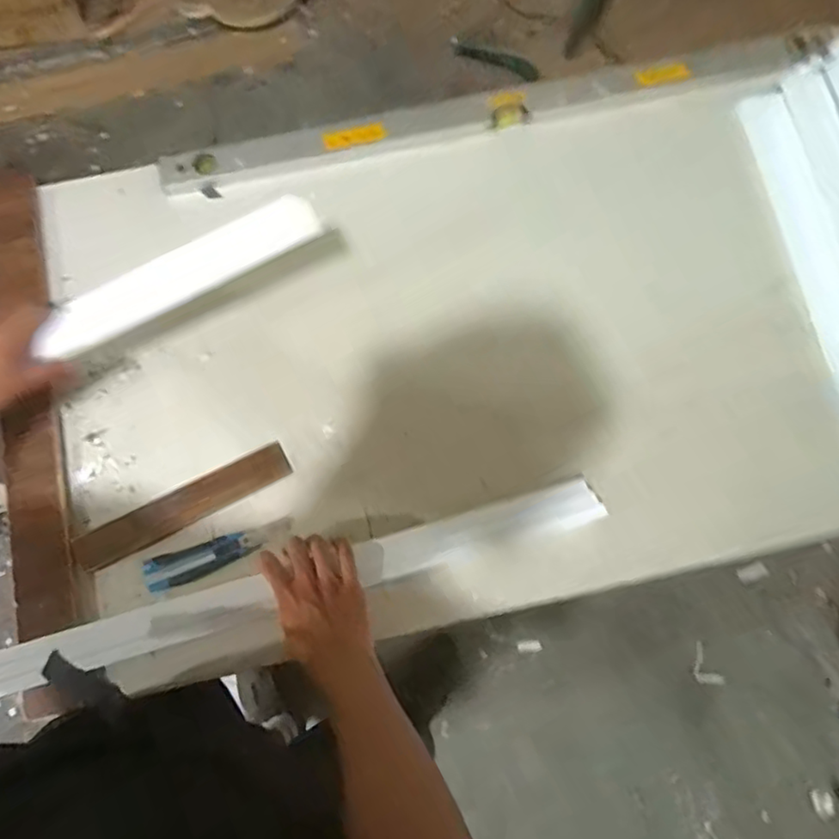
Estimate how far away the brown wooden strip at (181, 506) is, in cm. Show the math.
Edge pixels: (75, 560), (287, 457)
True size: about 28.4 cm
Size in pixels = sqrt((287 - 75)^2 + (560 - 457)^2) = 236 px
Focal length: about 610 px
Depth = focal length * true size / size in pixels = 610 * 28.4 / 236 = 73.4 cm
